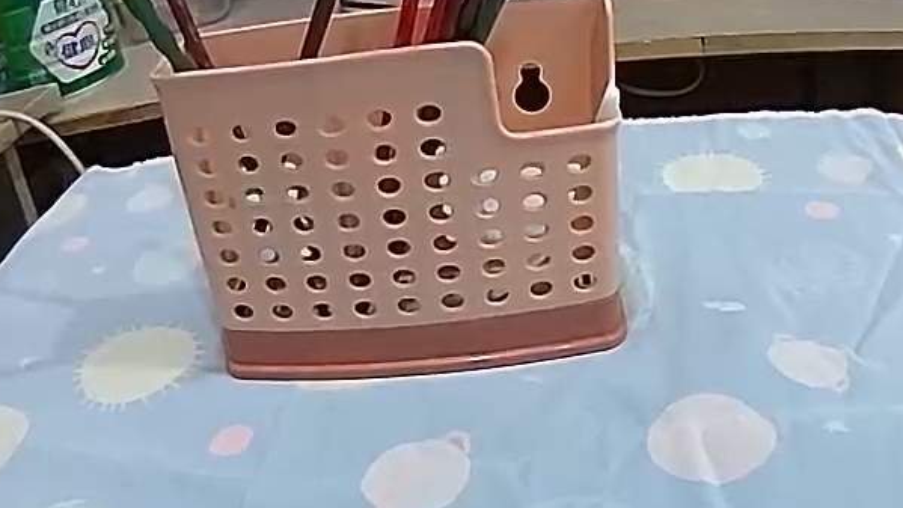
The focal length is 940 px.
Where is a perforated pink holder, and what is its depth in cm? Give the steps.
Position in the image: (391, 211)
Opposite edges: (188, 213), (616, 170)
Span in pixels = √((616 − 188)² + (213 − 170)²) = 430 px
Real span ≈ 17.8 cm
Depth = focal length × real span / span in pixels = 940 × 17.8 / 430 = 38.9 cm
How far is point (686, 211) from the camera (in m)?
0.51
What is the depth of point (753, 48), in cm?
69.9
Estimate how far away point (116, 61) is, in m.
0.79
